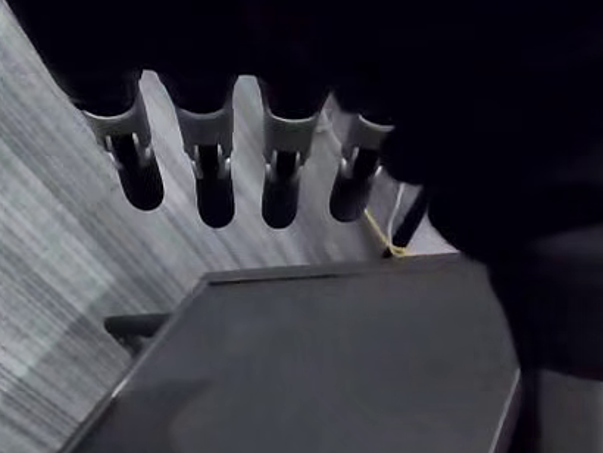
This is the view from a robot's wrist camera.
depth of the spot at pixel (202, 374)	0.345 metres
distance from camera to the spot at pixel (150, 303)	0.678 metres
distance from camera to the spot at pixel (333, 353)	0.276 metres
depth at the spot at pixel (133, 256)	0.667 metres
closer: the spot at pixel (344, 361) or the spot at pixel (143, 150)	the spot at pixel (143, 150)
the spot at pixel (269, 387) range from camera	0.286 metres
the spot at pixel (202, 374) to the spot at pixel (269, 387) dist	0.084 metres
